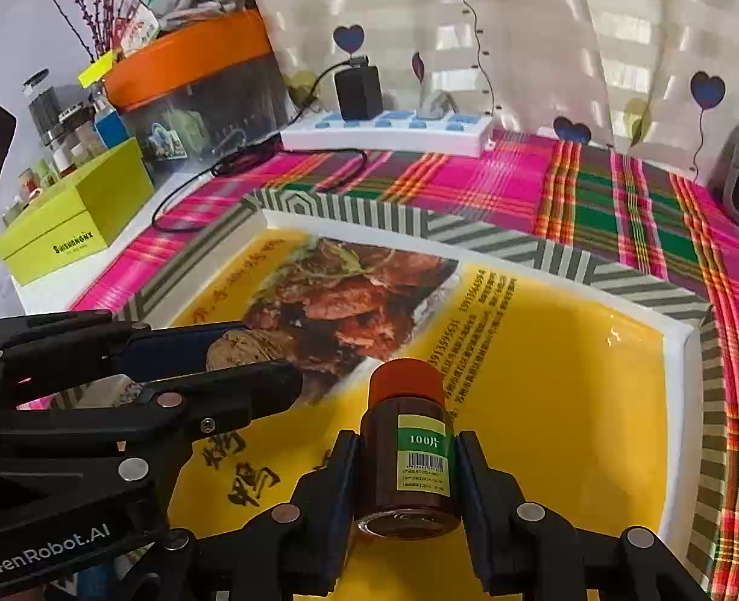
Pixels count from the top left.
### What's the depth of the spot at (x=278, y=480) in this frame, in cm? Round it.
I'd estimate 14 cm.

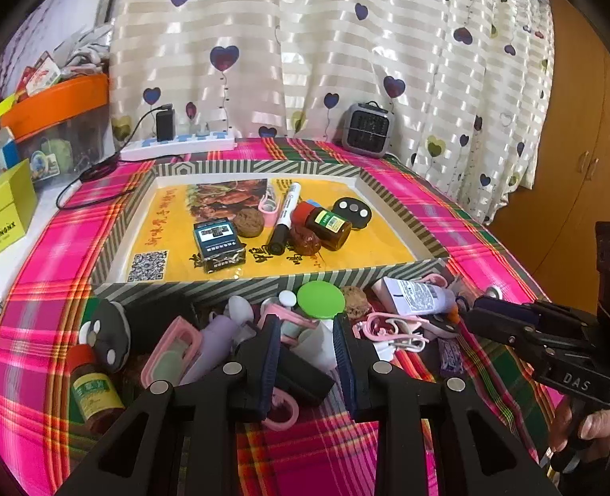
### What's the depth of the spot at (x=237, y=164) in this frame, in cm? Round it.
I'd estimate 33 cm.

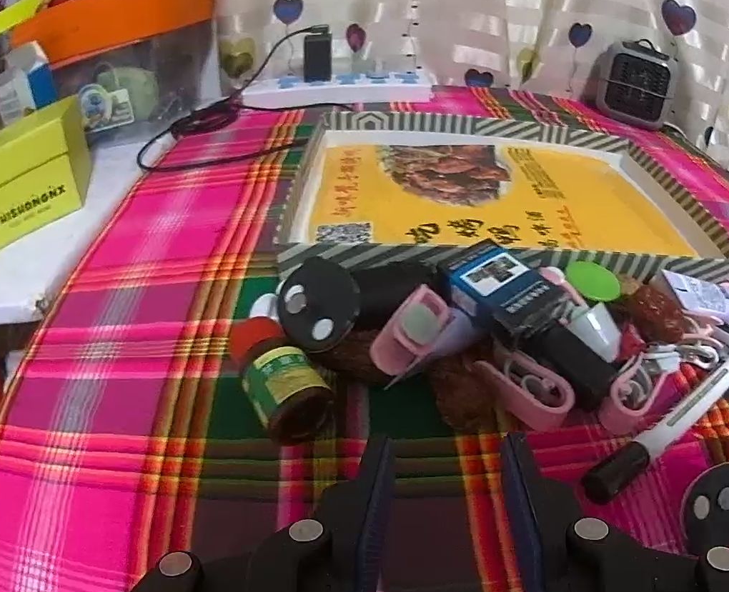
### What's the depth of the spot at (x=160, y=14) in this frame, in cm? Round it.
I'd estimate 40 cm.

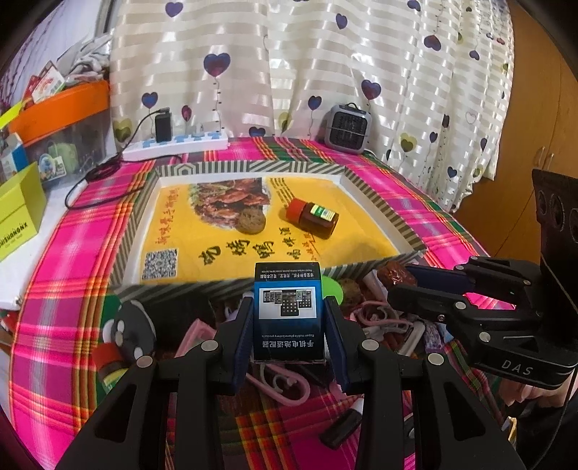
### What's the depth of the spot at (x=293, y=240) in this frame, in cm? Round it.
I'd estimate 25 cm.

